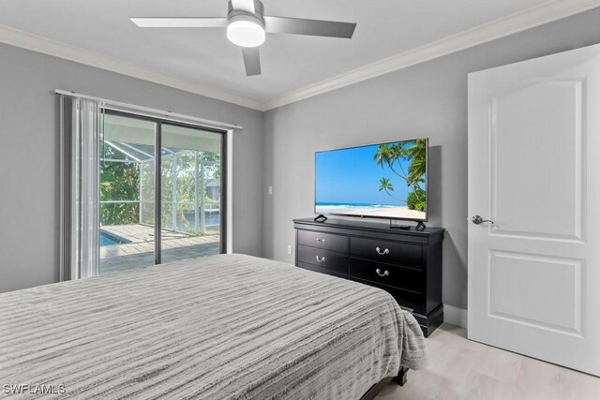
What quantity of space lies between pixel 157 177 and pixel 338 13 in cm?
259

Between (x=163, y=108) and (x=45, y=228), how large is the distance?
168 centimetres

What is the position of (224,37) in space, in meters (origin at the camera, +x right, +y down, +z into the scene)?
(-0.65, -1.42, 2.58)

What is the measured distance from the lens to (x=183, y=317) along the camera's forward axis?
131cm

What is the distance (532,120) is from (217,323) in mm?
2439

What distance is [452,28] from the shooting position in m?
2.45

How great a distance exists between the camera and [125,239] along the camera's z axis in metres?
3.40

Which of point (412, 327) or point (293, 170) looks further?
point (293, 170)

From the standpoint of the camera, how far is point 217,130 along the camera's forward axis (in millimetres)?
4090

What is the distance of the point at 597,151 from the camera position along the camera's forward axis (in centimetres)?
189

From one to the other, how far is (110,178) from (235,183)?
1.50 meters

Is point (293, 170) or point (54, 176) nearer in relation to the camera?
point (54, 176)

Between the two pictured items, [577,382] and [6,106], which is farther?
[6,106]

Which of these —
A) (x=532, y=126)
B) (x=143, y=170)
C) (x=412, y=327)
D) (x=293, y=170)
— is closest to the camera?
(x=412, y=327)

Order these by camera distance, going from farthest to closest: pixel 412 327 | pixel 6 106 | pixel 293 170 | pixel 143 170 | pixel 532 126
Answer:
pixel 293 170, pixel 143 170, pixel 6 106, pixel 532 126, pixel 412 327

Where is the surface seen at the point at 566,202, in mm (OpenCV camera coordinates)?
(1788, 19, 1995)

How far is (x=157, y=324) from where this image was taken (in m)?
1.24

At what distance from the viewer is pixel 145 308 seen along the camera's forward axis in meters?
1.40

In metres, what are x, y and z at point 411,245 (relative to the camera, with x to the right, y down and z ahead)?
(0.94, 0.39, 2.52)

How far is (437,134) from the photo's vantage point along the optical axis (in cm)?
278

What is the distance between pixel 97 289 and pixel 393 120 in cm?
287

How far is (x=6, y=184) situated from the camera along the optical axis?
2.50 m

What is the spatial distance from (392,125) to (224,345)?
8.91 feet
